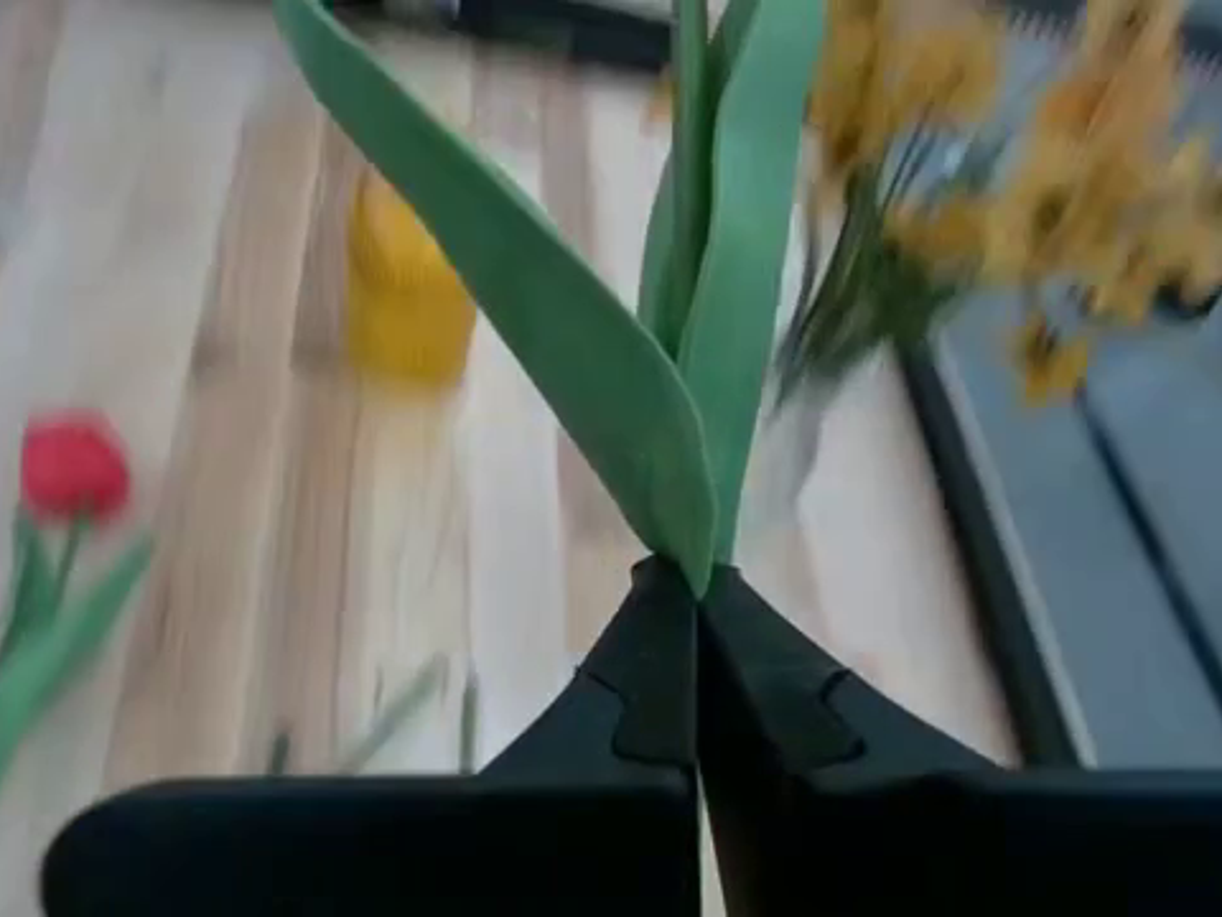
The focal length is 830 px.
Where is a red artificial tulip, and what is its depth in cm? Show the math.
Location: (75, 469)
Endpoints: (75, 413), (75, 520)
Span in pixels = 520 - 413 = 107 px
Real span ~ 4.5 cm
Depth = focal length * real span / span in pixels = 830 * 4.5 / 107 = 34.9 cm
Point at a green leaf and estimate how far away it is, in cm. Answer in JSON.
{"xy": [594, 365], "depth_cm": 10.1}
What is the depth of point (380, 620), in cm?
35.3
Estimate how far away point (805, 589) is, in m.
0.42
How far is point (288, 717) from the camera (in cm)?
32.2
